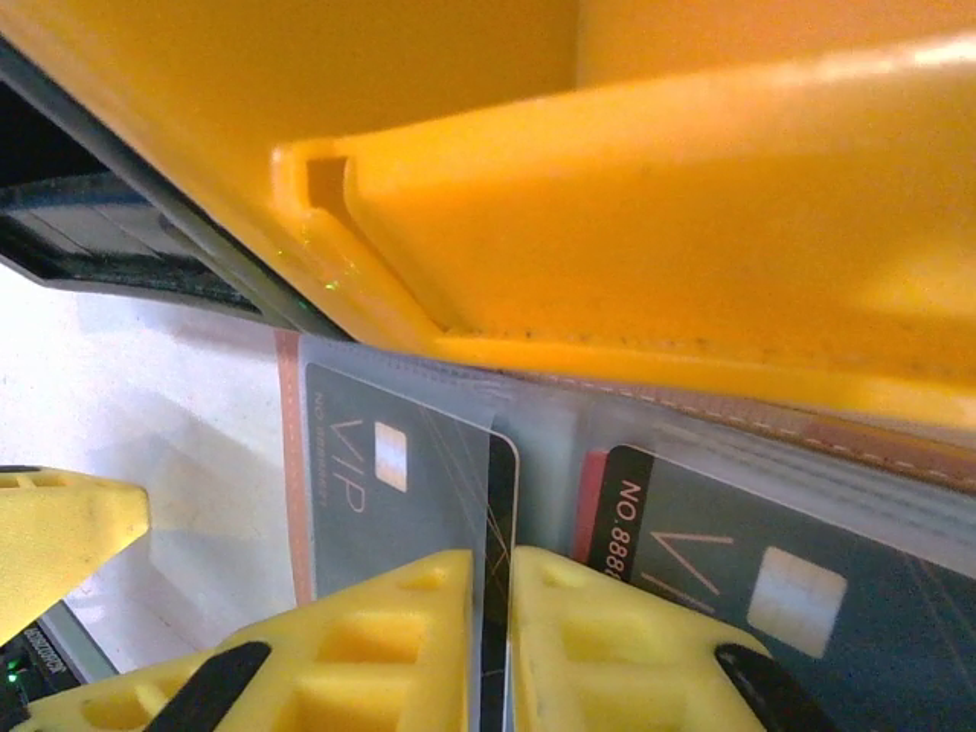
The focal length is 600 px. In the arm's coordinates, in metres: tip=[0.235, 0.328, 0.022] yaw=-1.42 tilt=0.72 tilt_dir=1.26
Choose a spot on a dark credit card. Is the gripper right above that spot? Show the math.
Dark credit card: pixel (403, 471)
Spot straight below the gripper: (516, 565)
Offset right in the image ≈ -0.028 m
Offset up in the image ≈ 0.009 m
Image right, in the arm's axes = (cos(yaw), sin(yaw)) = (cos(-1.42), sin(-1.42)) = (0.150, -0.989)
Image up, in the arm's axes = (-sin(yaw), cos(yaw)) = (0.989, 0.150)
Move = offset right × image right + offset up × image up = -0.028 × (0.150, -0.989) + 0.009 × (0.989, 0.150) = (0.005, 0.029) m
Target = tip + move = (0.235, 0.328) + (0.005, 0.029) = (0.240, 0.357) m
Length of the move = √(0.005² + 0.029²) = 0.029 m
Lined up (within 0.02 m)? 0.029 ≥ 0.02, so no
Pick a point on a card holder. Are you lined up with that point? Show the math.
Card holder: pixel (290, 443)
Spot straight below the gripper: (516, 565)
Offset right in the image ≈ -0.069 m
Offset up in the image ≈ 0.006 m
Image right, in the arm's axes = (cos(yaw), sin(yaw)) = (cos(-1.42), sin(-1.42)) = (0.150, -0.989)
Image up, in the arm's axes = (-sin(yaw), cos(yaw)) = (0.989, 0.150)
Move = offset right × image right + offset up × image up = -0.069 × (0.150, -0.989) + 0.006 × (0.989, 0.150) = (-0.004, 0.069) m
Target = tip + move = (0.235, 0.328) + (-0.004, 0.069) = (0.231, 0.397) m
Length of the move = √((-0.004)² + 0.069²) = 0.069 m
Lined up (within 0.02 m)? 0.069 ≥ 0.02, so no
